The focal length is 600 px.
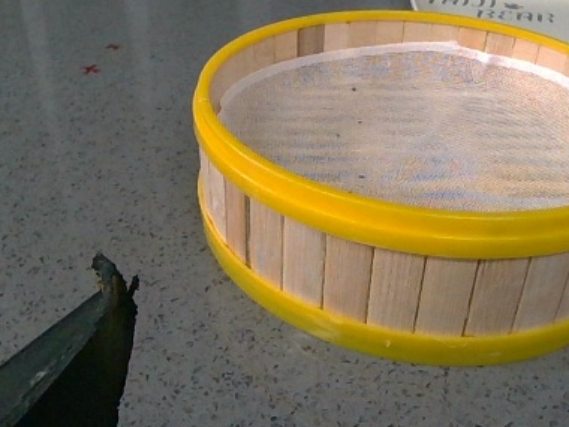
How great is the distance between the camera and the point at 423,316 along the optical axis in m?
0.21

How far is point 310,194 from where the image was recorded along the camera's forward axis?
20.2cm

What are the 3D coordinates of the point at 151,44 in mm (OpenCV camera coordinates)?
(-109, -140, 493)

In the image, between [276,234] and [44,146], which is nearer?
[276,234]

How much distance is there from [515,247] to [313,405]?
8.8cm

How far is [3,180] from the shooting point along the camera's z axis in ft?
1.07

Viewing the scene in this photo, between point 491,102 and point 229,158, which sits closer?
point 229,158

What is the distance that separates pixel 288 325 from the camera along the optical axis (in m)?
0.24

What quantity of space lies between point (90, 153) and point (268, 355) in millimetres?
182

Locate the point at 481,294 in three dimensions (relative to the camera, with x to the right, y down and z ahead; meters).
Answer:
(0.068, 0.028, 0.205)

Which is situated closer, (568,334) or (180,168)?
(568,334)

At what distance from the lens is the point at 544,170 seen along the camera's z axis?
28.5cm

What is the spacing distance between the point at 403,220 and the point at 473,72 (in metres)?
0.21

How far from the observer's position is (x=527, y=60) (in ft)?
1.13

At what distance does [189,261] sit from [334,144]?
0.306 ft

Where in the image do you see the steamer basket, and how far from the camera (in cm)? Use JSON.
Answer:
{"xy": [430, 183], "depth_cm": 27.4}

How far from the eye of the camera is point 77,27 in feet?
1.72

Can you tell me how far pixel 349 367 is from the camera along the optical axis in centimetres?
22.5
